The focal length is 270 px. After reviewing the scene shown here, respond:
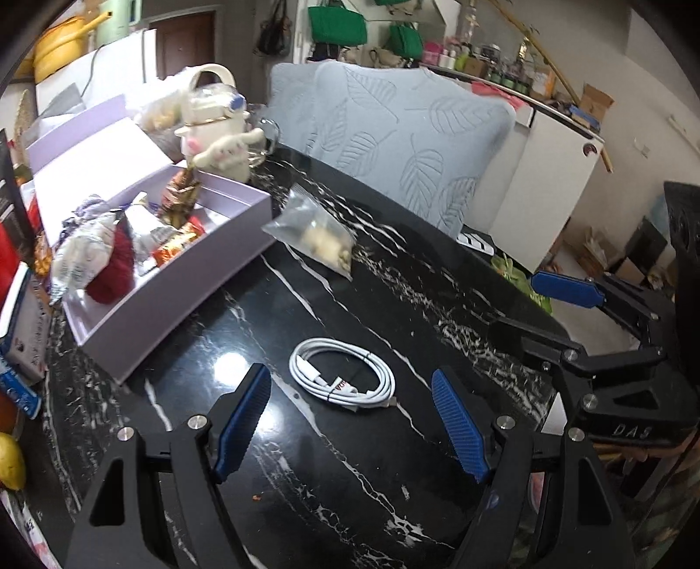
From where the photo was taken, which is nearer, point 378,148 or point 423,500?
point 423,500

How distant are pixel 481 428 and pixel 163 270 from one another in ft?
0.71

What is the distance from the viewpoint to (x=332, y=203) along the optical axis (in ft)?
1.14

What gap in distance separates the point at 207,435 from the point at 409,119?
54.9 centimetres

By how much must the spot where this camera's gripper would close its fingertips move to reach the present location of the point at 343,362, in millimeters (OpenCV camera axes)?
(-4, 16, 70)

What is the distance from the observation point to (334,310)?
0.23 meters

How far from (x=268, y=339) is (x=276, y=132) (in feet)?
1.14

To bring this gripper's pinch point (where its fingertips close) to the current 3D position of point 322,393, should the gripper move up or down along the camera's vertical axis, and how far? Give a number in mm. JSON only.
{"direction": "down", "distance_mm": 30}

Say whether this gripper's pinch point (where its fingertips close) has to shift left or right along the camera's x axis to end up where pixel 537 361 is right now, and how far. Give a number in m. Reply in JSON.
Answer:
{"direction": "right", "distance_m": 0.087}

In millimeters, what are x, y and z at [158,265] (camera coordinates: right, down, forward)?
(-197, -31, 226)

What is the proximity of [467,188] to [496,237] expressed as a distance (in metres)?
1.28

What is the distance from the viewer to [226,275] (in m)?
0.24

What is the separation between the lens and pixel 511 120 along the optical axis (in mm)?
300

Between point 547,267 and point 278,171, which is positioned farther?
point 547,267

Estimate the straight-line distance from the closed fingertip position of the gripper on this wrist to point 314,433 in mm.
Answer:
70

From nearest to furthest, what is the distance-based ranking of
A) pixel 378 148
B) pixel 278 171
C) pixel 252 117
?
pixel 252 117
pixel 278 171
pixel 378 148

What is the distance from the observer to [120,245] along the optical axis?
215 millimetres

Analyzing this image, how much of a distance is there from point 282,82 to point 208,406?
106.2 centimetres

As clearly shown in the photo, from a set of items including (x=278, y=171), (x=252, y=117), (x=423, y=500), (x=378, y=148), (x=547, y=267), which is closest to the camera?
(x=423, y=500)

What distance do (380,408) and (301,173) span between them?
0.38 metres

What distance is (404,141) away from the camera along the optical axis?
441 mm

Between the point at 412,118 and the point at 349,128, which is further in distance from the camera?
the point at 349,128

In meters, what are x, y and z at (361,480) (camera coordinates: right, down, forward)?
(0.008, 0.119, 0.144)

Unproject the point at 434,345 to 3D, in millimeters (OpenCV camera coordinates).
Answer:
(73, 42, 218)

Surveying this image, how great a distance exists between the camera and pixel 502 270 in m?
1.37

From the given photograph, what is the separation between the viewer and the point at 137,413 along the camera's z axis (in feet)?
0.48

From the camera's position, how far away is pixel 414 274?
10.73 inches
